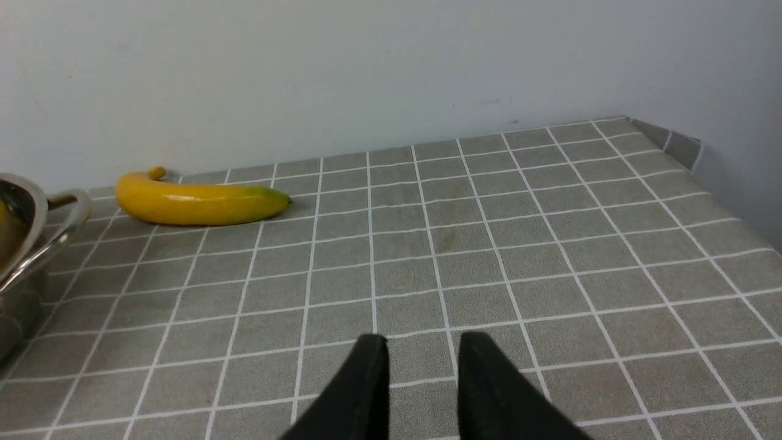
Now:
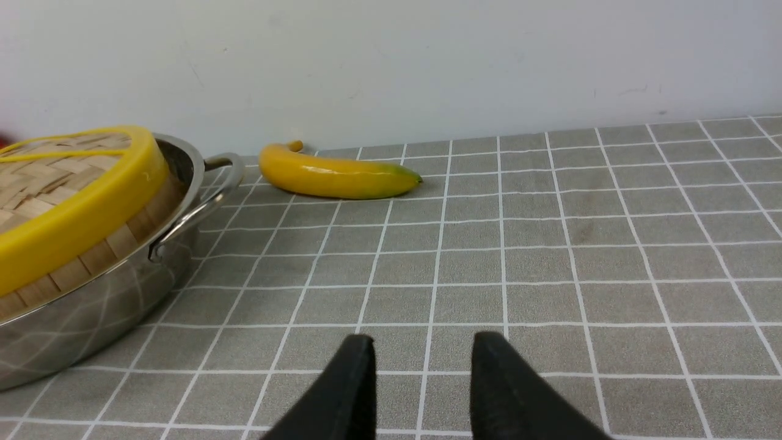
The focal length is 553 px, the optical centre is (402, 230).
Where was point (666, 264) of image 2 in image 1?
[518, 264]
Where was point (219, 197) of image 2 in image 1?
[63, 237]
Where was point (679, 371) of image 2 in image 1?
[530, 365]
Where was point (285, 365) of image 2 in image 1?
[148, 409]
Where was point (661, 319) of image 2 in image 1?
[514, 317]
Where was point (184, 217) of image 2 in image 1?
[24, 264]
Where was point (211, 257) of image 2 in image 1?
[65, 301]
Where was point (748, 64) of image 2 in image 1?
[583, 73]
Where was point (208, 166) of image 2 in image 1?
[51, 205]
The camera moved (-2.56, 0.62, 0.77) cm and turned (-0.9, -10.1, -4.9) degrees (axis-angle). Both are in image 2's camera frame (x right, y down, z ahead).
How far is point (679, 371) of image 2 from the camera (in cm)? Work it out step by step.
Same point in image 1: (530, 365)
Lens distortion: small
Corrected for the turn = (530, 365) rotated by (0.9, 10.1, 4.9) degrees = (625, 379)
Parallax in x = 625 - 679 = -54 px
Pixels from centre = 625 - 402 = 223 px
Depth = (focal length × move right - pixels from centre × move ahead) / parallax = (553 × (-2.56) - 223 × 0.77) / (-54) = (-1415.68 - 171.71) / (-54) = -1587.39 / (-54) = 29.4 cm
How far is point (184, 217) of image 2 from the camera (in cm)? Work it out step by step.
Same point in image 1: (24, 264)
Lens distortion: small
Corrected for the turn = (24, 264) rotated by (0.9, 10.1, 4.9) degrees = (152, 227)
Parallax in x = 152 - 184 = -32 px
Pixels from centre = 152 - 402 = -250 px
Depth = (focal length × move right - pixels from centre × move ahead) / parallax = (553 × (-2.56) - (-250) × 0.77) / (-32) = (-1415.68 - (-192.5)) / (-32) = -1223.18 / (-32) = 38.2 cm
